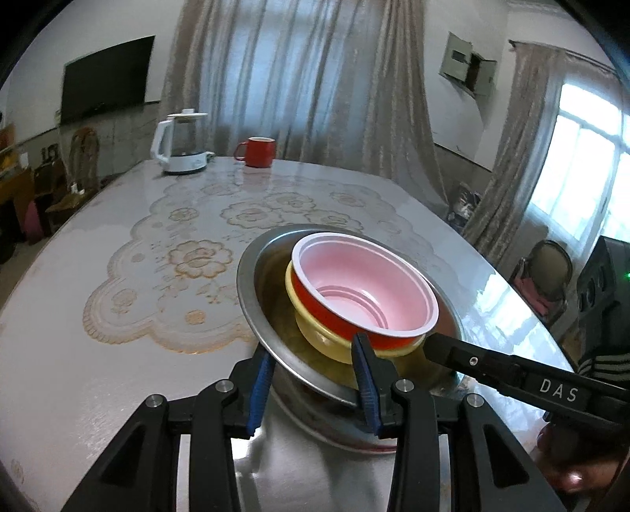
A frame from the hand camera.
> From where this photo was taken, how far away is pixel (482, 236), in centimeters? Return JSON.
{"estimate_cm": 201.3}
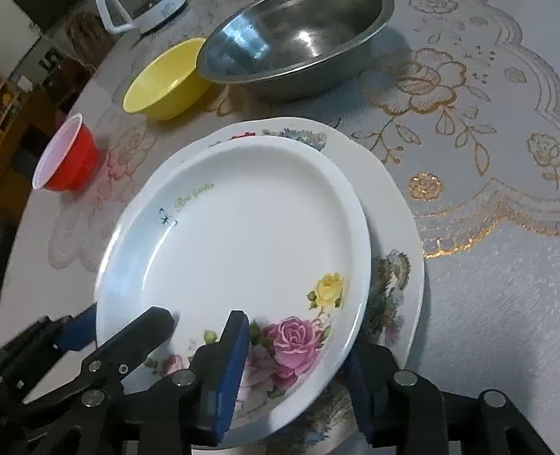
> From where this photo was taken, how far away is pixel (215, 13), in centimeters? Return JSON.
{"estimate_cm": 42.8}
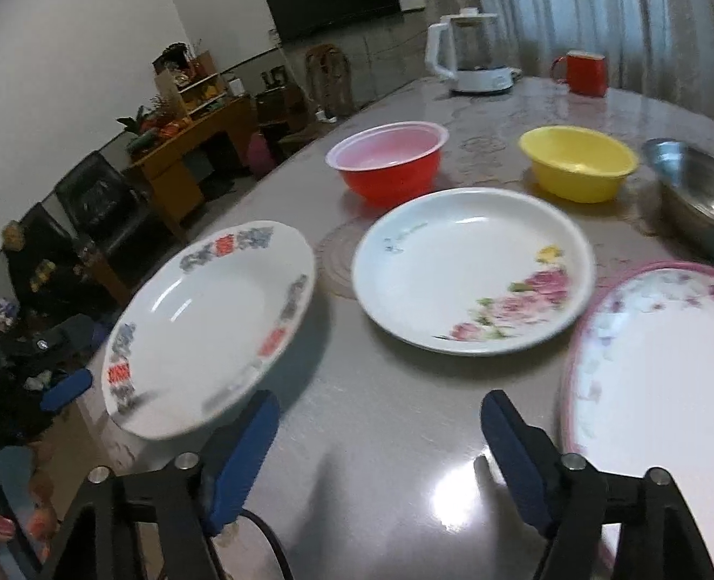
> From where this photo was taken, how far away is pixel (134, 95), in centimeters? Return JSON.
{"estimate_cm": 207.5}
